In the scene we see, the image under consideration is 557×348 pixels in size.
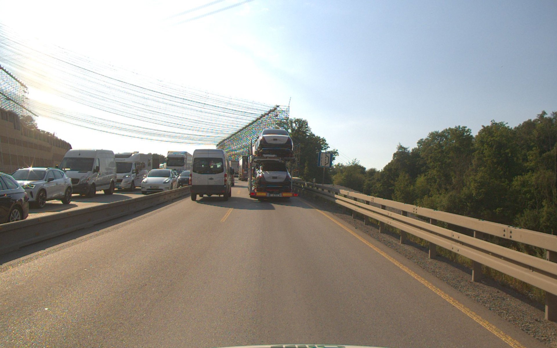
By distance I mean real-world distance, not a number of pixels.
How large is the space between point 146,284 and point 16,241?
4.15 metres

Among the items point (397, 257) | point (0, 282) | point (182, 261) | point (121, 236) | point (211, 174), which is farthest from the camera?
point (211, 174)

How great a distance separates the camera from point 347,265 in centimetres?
794

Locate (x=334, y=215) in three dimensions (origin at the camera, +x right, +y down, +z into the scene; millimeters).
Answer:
(1901, 1568, 17424)

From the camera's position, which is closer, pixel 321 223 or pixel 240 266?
pixel 240 266

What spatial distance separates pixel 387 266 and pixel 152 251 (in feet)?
14.2

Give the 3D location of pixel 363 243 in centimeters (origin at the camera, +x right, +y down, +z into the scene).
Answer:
(181, 155, 1057)

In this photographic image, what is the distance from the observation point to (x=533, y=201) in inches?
3030

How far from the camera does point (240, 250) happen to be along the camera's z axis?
9.33 metres

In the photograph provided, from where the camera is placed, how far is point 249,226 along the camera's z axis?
13.4 m

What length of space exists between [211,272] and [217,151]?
17112mm

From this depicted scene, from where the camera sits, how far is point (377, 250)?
953 centimetres

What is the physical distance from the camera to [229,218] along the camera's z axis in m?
15.4

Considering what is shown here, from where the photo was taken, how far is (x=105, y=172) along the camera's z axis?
2765 centimetres

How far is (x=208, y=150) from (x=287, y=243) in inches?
565

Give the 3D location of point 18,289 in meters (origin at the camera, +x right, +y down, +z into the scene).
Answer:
(-3.40, 1.45, 6.01)

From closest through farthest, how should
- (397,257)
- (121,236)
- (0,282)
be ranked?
(0,282) < (397,257) < (121,236)

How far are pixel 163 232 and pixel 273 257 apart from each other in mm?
4259

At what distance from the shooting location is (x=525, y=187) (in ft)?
258

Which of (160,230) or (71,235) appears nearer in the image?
(71,235)

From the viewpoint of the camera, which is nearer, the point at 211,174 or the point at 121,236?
the point at 121,236

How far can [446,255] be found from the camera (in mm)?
9457

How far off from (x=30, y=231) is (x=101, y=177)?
18.3 meters
